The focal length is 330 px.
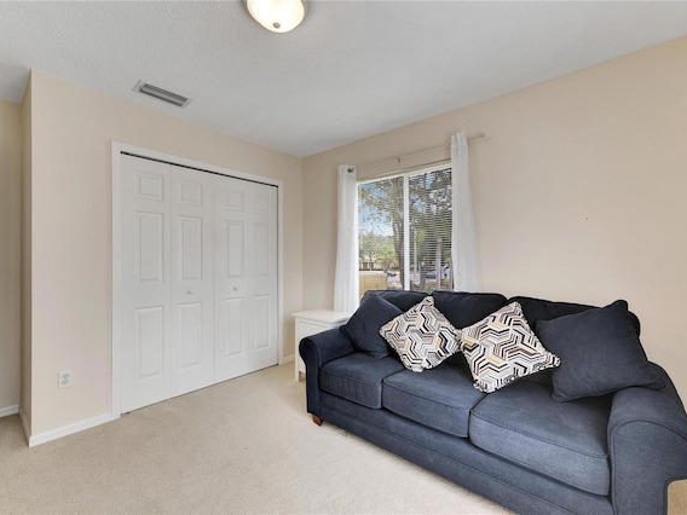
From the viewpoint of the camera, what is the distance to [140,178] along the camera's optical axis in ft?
8.79

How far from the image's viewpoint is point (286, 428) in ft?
7.58

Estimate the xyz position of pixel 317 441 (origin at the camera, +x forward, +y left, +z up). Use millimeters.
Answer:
(2140, 169, -1206)

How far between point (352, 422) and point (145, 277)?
2.00 metres

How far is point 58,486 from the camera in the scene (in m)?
1.74

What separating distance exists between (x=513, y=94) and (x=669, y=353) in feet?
6.44

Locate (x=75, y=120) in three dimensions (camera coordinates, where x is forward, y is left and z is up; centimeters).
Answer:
(235, 191, 98)

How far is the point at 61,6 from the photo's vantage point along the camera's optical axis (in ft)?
5.39

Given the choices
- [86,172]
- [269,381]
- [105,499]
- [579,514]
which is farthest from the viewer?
[269,381]

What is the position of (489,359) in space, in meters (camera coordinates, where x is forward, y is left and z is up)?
(1.83, -0.82, -0.57)

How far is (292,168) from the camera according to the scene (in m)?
3.91

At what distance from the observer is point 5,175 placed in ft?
8.29

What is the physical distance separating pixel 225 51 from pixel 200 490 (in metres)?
2.48

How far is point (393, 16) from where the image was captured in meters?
1.71

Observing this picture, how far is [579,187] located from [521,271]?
0.67 meters

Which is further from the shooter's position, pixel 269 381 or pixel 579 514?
pixel 269 381

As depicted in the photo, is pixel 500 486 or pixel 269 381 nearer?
pixel 500 486

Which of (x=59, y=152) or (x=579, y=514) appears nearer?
(x=579, y=514)

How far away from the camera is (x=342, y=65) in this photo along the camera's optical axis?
83.8 inches

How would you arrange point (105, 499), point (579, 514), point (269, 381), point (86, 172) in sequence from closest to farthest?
point (579, 514), point (105, 499), point (86, 172), point (269, 381)

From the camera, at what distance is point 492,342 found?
74.1 inches

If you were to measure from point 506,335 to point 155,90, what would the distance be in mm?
2940

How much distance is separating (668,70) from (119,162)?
3.72 m
